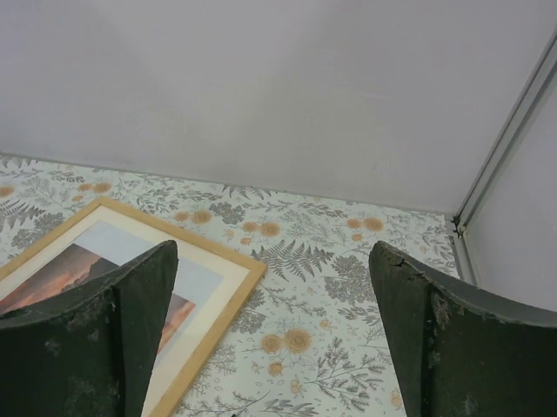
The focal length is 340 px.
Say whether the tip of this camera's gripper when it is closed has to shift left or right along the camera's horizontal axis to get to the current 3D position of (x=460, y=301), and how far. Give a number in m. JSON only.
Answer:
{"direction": "right", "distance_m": 0.047}

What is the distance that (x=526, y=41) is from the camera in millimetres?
514

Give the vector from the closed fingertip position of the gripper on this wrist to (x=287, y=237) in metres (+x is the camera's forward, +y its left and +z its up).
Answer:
(0.527, -0.023, -0.038)

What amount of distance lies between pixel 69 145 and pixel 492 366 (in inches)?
37.45

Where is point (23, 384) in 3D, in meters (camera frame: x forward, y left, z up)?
(0.061, 0.046, -0.031)

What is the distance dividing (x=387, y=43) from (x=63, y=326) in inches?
23.94

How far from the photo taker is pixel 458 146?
644 mm

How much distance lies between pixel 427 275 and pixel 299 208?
63.4 centimetres

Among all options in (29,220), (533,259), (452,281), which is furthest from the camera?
(29,220)

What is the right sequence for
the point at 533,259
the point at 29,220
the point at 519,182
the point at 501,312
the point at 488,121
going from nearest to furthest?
the point at 501,312 < the point at 533,259 < the point at 519,182 < the point at 488,121 < the point at 29,220

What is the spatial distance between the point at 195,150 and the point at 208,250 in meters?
0.25

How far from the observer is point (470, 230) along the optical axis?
0.70m

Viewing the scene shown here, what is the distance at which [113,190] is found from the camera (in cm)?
77.1

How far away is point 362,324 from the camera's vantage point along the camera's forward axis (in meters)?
0.54

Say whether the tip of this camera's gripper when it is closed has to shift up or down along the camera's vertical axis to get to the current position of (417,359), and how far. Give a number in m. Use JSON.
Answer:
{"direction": "down", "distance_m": 0.028}

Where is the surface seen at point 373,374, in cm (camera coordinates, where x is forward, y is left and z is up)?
(48.5, -13.9, -23.7)

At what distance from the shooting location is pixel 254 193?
773 mm

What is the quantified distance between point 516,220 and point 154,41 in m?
0.70

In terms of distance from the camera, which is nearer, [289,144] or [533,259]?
[533,259]

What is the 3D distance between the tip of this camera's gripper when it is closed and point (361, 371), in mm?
421

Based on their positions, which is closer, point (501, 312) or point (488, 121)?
point (501, 312)

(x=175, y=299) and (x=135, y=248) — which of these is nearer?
(x=175, y=299)

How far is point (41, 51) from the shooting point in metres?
0.67

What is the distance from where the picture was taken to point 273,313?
0.56m

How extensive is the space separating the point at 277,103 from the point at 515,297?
520mm

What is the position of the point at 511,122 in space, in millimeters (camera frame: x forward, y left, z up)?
(584, -405, 152)

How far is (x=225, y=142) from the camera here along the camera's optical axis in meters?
0.73
